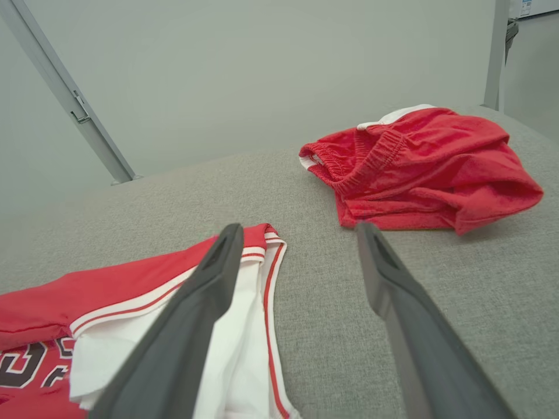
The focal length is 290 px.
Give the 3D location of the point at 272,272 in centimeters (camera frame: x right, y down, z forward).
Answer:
(-0.5, 4.9, 22.4)

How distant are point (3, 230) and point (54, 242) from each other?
0.201 m

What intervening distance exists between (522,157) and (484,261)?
138mm

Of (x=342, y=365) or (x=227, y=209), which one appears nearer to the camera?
(x=342, y=365)

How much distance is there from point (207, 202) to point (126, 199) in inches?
6.07

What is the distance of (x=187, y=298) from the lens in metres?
0.074

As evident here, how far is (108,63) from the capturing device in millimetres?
637

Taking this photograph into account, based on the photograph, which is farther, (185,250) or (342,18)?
(342,18)

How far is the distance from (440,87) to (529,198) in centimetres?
52.1

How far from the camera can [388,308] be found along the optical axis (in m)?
0.076

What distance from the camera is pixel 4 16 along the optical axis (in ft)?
1.888

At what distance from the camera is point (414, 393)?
0.200ft

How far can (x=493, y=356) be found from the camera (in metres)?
0.147

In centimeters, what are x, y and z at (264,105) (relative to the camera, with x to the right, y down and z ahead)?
(-3.5, -24.2, 66.4)

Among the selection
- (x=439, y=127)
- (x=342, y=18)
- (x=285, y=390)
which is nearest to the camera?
(x=285, y=390)

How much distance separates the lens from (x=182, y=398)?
0.198 feet

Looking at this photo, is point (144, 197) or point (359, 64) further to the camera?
point (359, 64)

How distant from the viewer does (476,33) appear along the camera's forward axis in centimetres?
53.4

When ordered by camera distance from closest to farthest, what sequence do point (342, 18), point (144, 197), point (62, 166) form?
1. point (144, 197)
2. point (342, 18)
3. point (62, 166)

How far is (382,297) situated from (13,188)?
45.00 inches

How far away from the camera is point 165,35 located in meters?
0.593

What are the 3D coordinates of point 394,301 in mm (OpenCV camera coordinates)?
(30, 24, 74)

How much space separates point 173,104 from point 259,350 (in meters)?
0.650
